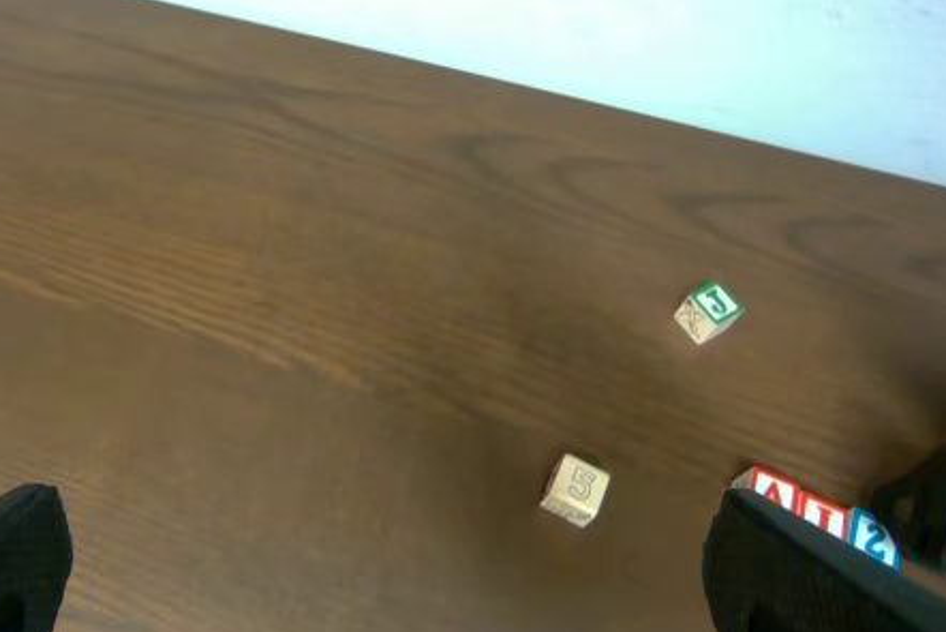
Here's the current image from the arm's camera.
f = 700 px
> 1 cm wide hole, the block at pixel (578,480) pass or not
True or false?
false
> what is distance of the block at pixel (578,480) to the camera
approx. 42.8 cm
